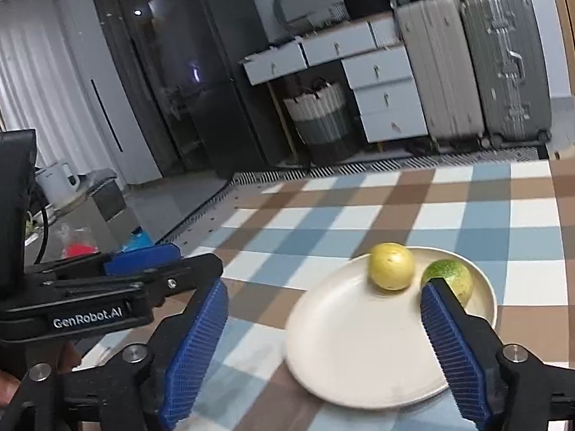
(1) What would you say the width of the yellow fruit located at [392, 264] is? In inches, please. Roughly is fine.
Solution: 2 in.
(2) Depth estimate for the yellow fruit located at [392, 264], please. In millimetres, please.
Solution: 342 mm.
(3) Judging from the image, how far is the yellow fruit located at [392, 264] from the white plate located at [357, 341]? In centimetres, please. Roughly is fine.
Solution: 8 cm.
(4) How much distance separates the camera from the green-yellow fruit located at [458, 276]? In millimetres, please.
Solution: 300 mm.
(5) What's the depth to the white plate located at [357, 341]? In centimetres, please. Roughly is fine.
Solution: 32 cm.
